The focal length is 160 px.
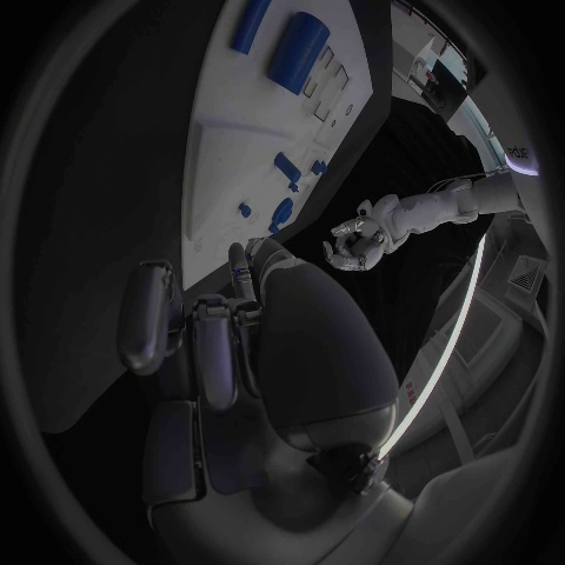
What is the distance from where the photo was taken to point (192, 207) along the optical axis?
0.135 meters

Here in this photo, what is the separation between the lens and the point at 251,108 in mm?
117

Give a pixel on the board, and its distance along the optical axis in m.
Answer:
[236,154], 0.133 m

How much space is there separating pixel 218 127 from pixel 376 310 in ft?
3.594

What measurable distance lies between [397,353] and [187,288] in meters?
1.268

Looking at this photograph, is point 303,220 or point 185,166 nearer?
point 185,166

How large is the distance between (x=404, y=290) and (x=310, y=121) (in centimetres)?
107.1

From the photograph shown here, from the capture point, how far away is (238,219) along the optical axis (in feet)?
0.715

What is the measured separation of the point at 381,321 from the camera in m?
0.914

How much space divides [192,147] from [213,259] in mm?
175

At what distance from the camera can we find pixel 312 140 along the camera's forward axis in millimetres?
234

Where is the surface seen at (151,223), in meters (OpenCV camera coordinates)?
(-0.124, -0.046, 0.121)

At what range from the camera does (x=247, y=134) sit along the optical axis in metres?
0.125

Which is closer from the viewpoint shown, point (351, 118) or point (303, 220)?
point (351, 118)

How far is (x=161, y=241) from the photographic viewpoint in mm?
148

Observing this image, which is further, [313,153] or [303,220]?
[303,220]

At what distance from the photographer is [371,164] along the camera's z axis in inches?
29.98

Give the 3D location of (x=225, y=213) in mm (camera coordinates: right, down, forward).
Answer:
(-66, -68, 184)
